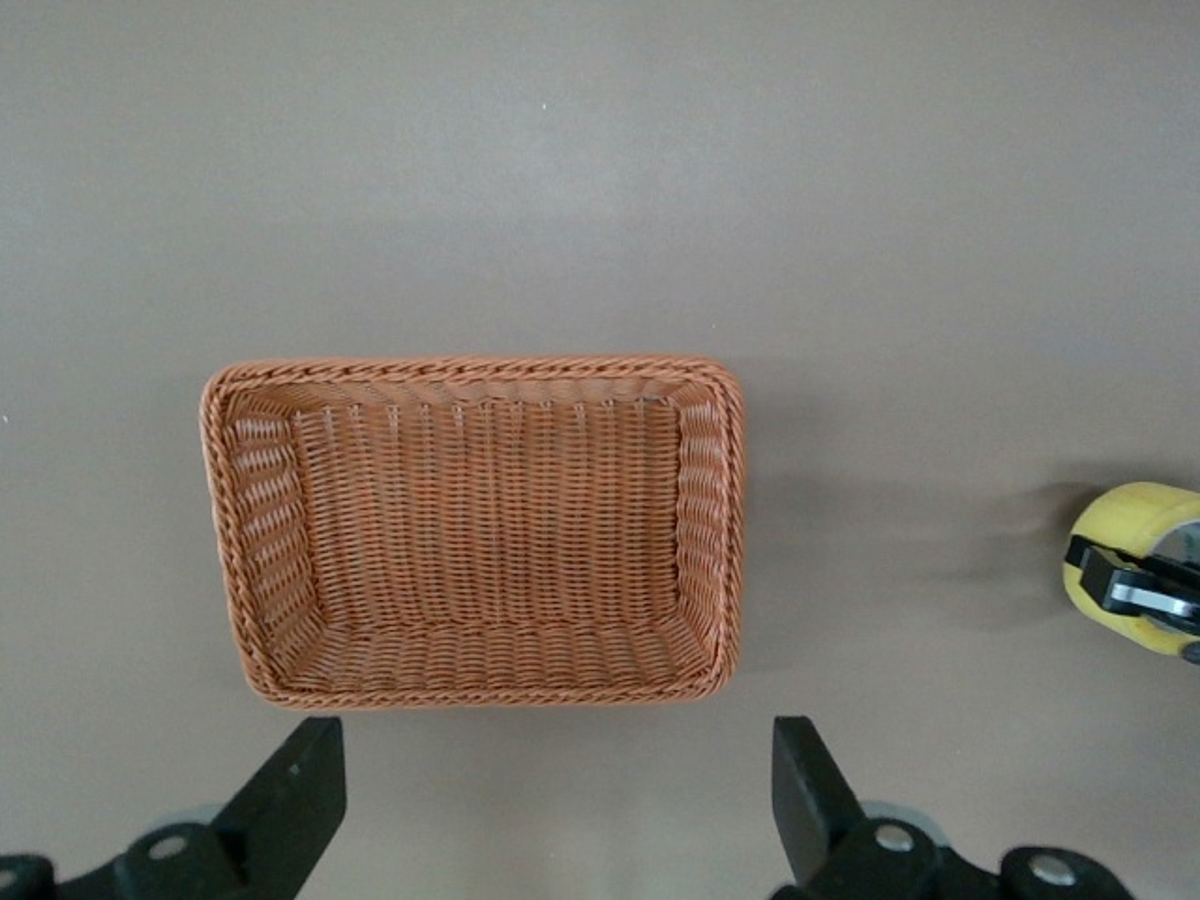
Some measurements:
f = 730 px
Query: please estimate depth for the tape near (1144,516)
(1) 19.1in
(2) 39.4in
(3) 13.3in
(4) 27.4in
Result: (1)
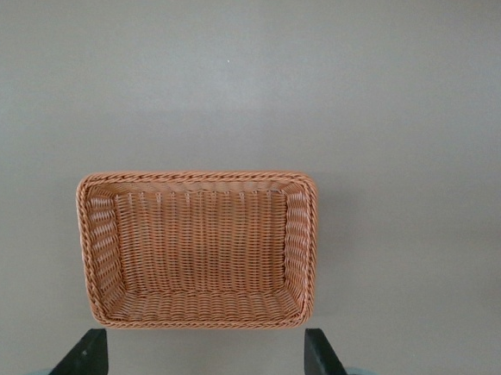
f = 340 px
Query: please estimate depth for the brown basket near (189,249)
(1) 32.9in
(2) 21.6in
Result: (2)
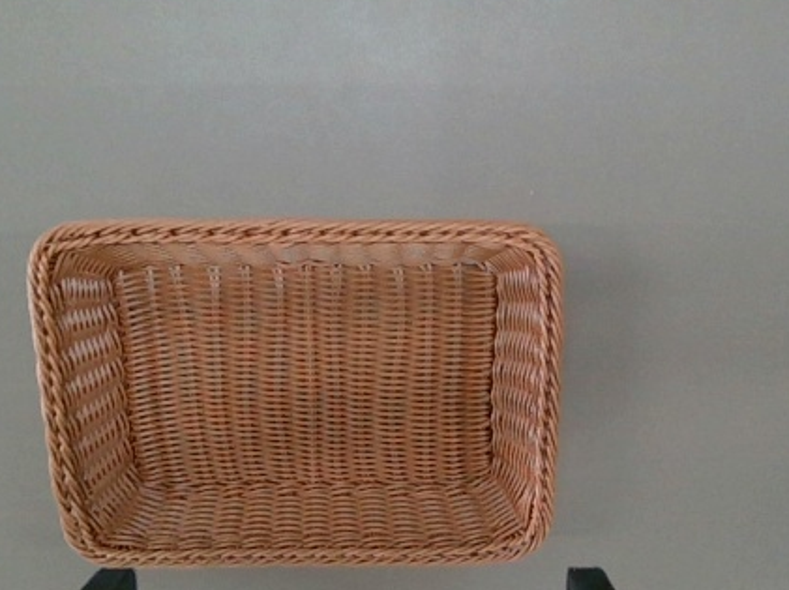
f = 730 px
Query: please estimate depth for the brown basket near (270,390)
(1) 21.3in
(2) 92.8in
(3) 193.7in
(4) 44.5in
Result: (1)
